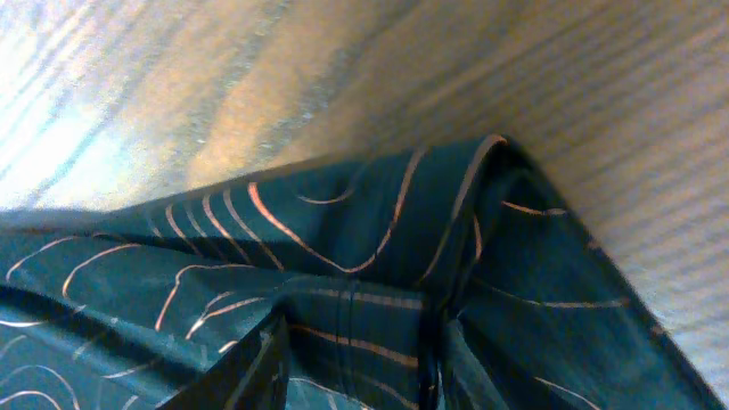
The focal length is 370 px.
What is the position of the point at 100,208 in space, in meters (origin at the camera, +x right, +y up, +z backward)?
(-0.096, -0.002, -0.135)

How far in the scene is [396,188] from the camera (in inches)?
3.54

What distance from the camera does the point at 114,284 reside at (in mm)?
124

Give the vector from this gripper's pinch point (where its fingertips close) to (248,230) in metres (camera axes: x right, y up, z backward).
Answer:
(-0.033, 0.027, -0.013)

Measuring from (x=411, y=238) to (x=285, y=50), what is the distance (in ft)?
0.20

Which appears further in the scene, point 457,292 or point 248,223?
point 248,223

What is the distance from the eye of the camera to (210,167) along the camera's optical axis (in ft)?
0.38

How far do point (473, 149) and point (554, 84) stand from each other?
0.02m

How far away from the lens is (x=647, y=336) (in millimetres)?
80

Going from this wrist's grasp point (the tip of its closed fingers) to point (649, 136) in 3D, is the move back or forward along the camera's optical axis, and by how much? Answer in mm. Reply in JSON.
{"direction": "back", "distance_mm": 18}

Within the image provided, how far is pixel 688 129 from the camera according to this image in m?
0.07

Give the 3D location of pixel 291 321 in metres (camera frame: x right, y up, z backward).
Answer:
(-0.018, -0.030, -0.094)

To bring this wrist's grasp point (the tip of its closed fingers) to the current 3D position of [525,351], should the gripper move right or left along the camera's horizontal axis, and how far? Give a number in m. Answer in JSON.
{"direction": "right", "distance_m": 0.039}

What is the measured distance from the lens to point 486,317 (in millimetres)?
88

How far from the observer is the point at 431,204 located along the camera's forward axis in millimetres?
86

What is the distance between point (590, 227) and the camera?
0.08 meters

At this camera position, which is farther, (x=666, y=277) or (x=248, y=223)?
(x=248, y=223)

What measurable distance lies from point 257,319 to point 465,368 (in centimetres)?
5.6

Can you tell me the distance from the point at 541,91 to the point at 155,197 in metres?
0.12

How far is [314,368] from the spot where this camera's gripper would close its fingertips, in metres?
0.01

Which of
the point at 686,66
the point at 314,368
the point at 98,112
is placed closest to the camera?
the point at 686,66

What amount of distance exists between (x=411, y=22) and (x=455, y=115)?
25mm

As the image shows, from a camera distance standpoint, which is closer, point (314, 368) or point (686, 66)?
point (686, 66)

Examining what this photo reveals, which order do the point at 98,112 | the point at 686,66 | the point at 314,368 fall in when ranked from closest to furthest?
the point at 686,66 < the point at 314,368 < the point at 98,112

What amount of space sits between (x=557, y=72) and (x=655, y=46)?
1.8 centimetres

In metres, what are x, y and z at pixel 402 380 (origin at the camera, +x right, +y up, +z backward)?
(0.010, -0.041, -0.086)

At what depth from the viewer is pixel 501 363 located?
0.212ft
